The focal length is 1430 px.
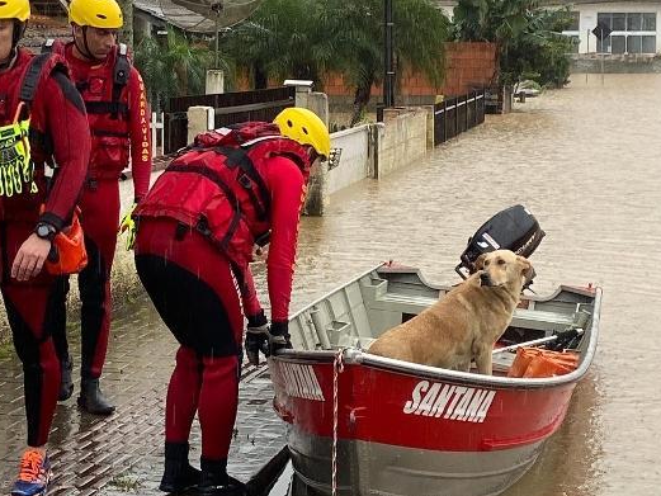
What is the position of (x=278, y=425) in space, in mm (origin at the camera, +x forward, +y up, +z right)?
(8139, -1013, -297)

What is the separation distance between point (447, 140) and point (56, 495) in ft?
80.0

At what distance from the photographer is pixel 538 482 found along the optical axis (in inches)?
310

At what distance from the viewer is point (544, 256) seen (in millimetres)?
15246

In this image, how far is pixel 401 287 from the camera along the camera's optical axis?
34.3 feet

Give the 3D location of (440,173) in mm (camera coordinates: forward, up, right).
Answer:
(24100, 1261, 1859)

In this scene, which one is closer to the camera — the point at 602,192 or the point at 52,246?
the point at 52,246

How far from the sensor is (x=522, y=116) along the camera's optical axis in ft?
128

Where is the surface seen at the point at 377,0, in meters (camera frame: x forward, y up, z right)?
(30.60, 5.29, 1.00)

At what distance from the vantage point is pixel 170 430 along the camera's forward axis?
6.77m

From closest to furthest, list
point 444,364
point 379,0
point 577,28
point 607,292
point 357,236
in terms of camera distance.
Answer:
point 444,364 < point 607,292 < point 357,236 < point 379,0 < point 577,28

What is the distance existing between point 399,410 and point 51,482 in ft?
5.83

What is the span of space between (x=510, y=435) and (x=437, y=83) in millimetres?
26101

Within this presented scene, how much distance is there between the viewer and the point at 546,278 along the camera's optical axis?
13.9 meters

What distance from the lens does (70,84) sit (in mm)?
6219

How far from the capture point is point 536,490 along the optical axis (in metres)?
7.75

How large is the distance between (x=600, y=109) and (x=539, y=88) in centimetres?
748

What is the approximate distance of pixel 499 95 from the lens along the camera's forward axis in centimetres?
4044

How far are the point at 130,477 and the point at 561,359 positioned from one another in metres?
2.69

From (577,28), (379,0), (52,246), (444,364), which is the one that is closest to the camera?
(52,246)

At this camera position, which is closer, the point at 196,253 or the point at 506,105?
the point at 196,253

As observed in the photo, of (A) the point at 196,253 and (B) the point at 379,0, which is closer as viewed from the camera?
(A) the point at 196,253

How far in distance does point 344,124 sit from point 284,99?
37.6 feet
